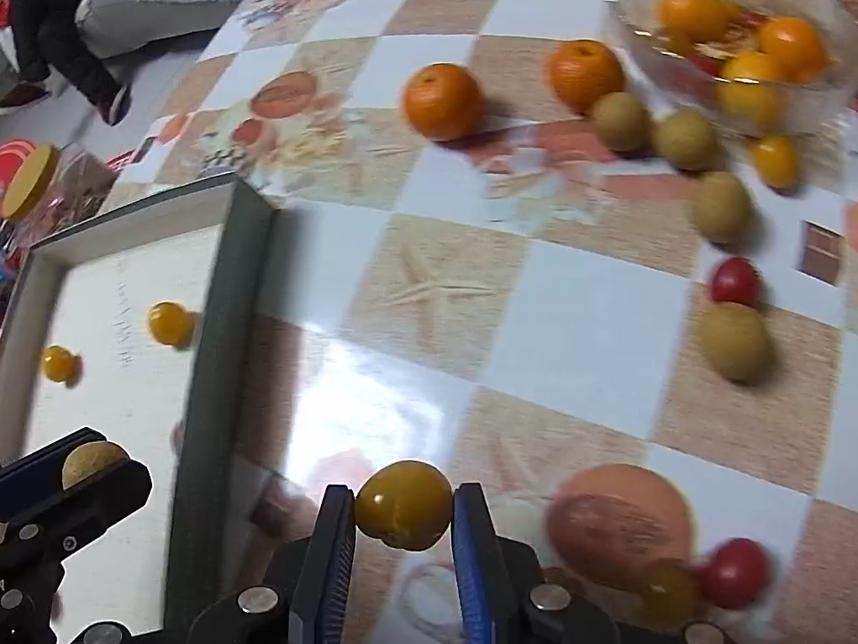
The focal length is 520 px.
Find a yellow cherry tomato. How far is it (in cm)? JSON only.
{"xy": [405, 504], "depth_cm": 11.0}
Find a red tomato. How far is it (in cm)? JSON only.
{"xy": [732, 577], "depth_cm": 12.1}
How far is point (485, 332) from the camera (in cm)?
19.3
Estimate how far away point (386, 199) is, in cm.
23.0
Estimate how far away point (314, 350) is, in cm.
22.0
